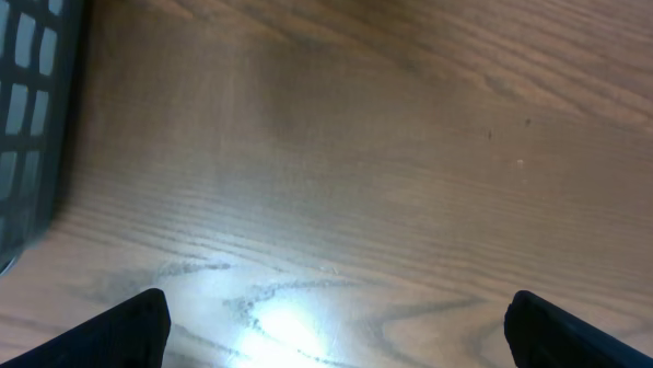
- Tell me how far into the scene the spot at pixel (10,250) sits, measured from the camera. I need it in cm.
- About 20.8 centimetres
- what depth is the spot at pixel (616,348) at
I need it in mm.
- About 63 millimetres
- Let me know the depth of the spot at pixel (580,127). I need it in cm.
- About 31.9 centimetres
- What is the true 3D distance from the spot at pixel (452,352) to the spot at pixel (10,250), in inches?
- About 13.3 inches
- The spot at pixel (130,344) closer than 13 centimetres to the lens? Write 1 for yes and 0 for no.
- 1
